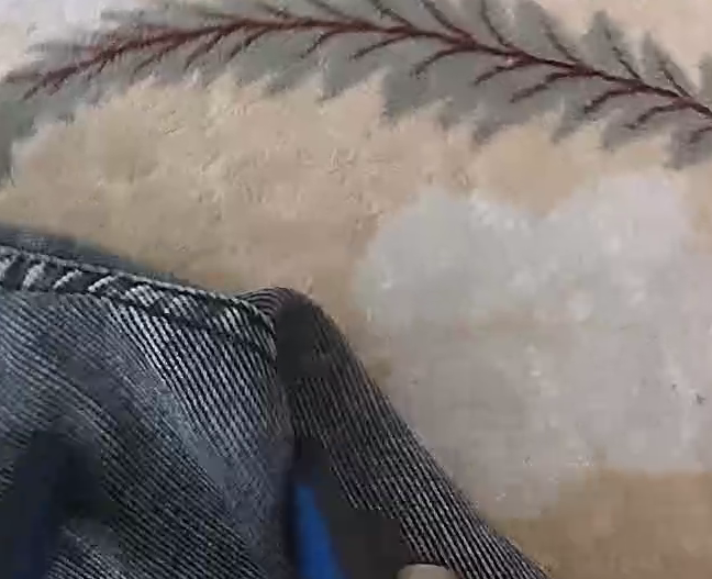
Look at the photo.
Find the depth of the spot at pixel (298, 405).
Looks like 11.2 centimeters.
Which is closer: the spot at pixel (598, 226), the spot at pixel (148, 498)?
Looks like the spot at pixel (148, 498).
Say the depth of the spot at pixel (316, 133).
I'd estimate 17.2 centimeters.
What distance separates the spot at pixel (549, 355) from the camera?
The camera is 15.2 centimeters from the spot at pixel (549, 355).
Is it the spot at pixel (0, 270) or the spot at pixel (122, 145) that's farther from the camera?
My answer is the spot at pixel (122, 145).
